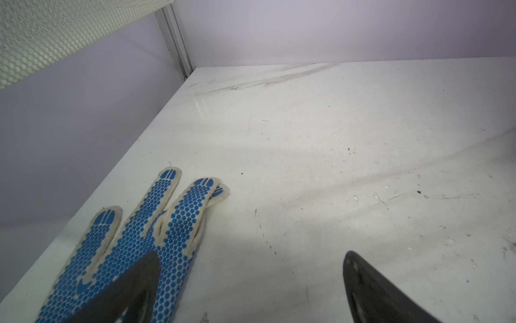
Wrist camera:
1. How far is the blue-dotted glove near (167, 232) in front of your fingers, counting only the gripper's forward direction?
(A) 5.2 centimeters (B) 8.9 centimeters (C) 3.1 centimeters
A
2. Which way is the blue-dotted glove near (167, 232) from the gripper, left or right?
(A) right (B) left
B
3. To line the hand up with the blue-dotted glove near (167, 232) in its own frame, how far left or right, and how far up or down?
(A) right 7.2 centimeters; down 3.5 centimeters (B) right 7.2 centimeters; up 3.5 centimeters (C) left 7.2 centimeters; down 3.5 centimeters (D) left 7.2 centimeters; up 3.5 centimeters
C
